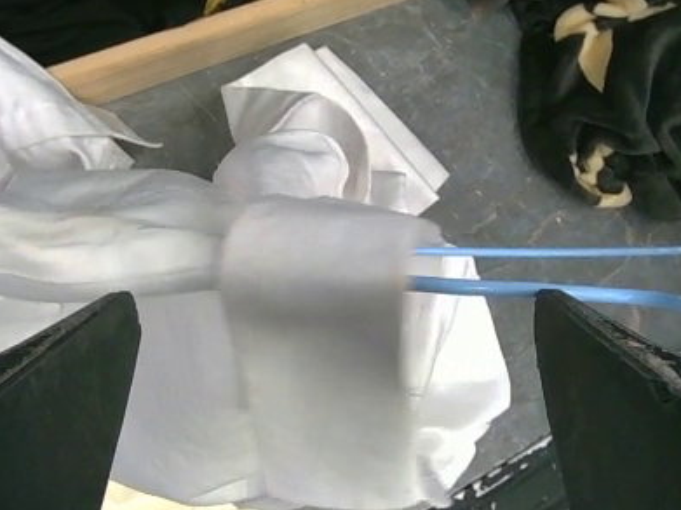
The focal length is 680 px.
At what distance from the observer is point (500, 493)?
534mm

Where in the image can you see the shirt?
[107,235]

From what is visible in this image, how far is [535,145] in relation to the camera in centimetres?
61.3

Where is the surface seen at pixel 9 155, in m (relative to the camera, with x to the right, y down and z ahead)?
(-0.210, -0.063, 0.428)

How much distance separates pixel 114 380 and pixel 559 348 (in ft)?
0.284

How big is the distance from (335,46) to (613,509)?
541 millimetres

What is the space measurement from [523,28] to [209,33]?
316 millimetres

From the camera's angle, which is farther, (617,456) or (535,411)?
(535,411)

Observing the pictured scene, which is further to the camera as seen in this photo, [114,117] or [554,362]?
[114,117]

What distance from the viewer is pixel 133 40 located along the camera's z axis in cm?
49.4

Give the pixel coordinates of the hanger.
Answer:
(619, 296)

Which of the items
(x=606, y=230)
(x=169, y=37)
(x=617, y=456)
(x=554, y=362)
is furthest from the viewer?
(x=606, y=230)

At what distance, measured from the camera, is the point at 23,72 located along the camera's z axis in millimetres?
436

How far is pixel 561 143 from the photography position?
1.959 ft

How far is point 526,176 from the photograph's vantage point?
61.5 centimetres

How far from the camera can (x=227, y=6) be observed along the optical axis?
0.547m

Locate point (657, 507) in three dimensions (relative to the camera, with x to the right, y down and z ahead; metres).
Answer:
(0.043, 0.034, 0.093)

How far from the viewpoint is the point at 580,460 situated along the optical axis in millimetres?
121

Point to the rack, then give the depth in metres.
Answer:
[265, 20], 0.537 metres

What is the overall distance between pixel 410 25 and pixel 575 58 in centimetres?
15.3
